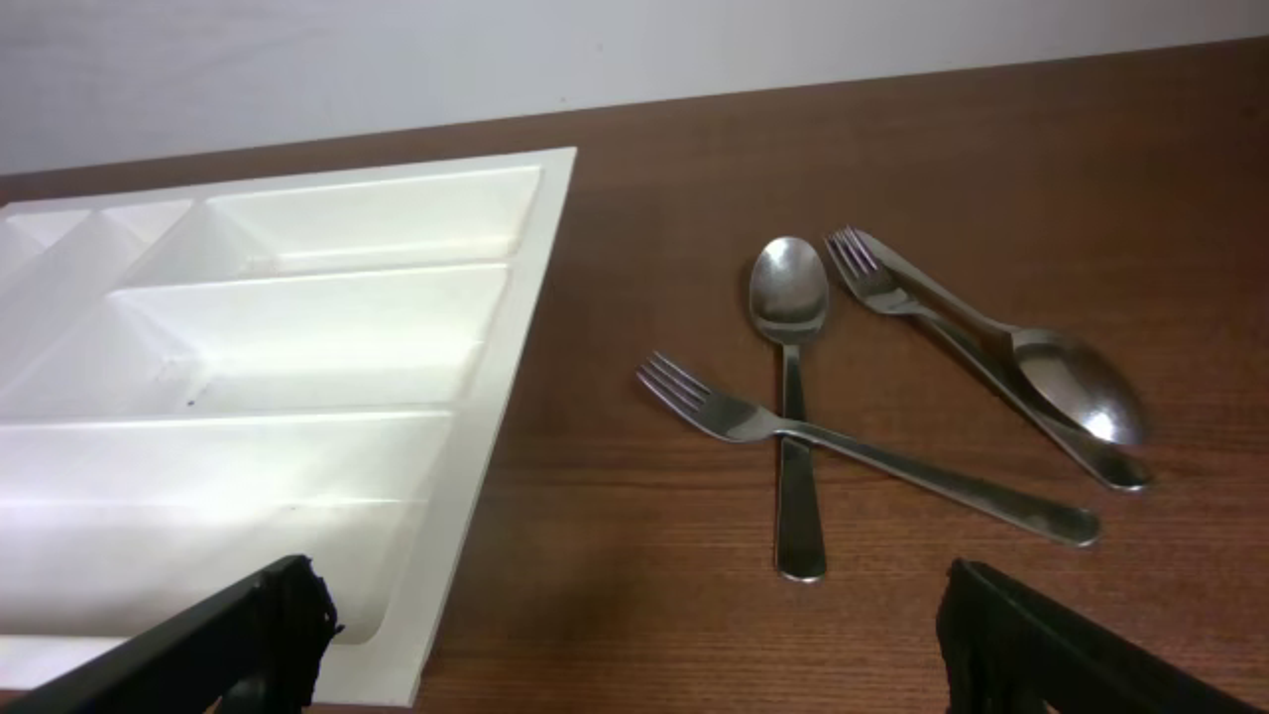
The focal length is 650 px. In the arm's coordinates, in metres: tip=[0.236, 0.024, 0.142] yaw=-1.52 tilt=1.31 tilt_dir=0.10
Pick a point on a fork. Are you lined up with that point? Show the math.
Fork: at (932, 476)
Going straight down, the gripper lands: below the picture
Offset right in the picture ~ 0.099 m
Offset up in the picture ~ 0.122 m
Picture right, in the arm's axes = (cos(yaw), sin(yaw)) = (cos(-1.52), sin(-1.52)) = (0.051, -0.999)
Picture up, in the arm's axes = (-sin(yaw), cos(yaw)) = (0.999, 0.051)
Move = offset right * picture right + offset up * picture up = 0.099 * (0.051, -0.999) + 0.122 * (0.999, 0.051) = (0.127, -0.093) m
New position = tip + move = (0.236, 0.024) + (0.127, -0.093) = (0.363, -0.069) m
Length of the move = sqrt(0.127**2 + (-0.093)**2) = 0.157 m
Lined up (within 0.02 m)? 0.157 >= 0.02, so no
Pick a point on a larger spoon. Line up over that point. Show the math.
Larger spoon: at (1081, 387)
Going straight down, the gripper lands: below the picture
Offset right in the picture ~ 0.171 m
Offset up in the picture ~ 0.153 m
Picture right, in the arm's axes = (cos(yaw), sin(yaw)) = (cos(-1.52), sin(-1.52)) = (0.051, -0.999)
Picture up, in the arm's axes = (-sin(yaw), cos(yaw)) = (0.999, 0.051)
Move = offset right * picture right + offset up * picture up = 0.171 * (0.051, -0.999) + 0.153 * (0.999, 0.051) = (0.162, -0.163) m
New position = tip + move = (0.236, 0.024) + (0.162, -0.163) = (0.398, -0.139) m
Length of the move = sqrt(0.162**2 + (-0.163)**2) = 0.230 m
Lined up before moving (within 0.02 m)? 0.230 >= 0.02, so no
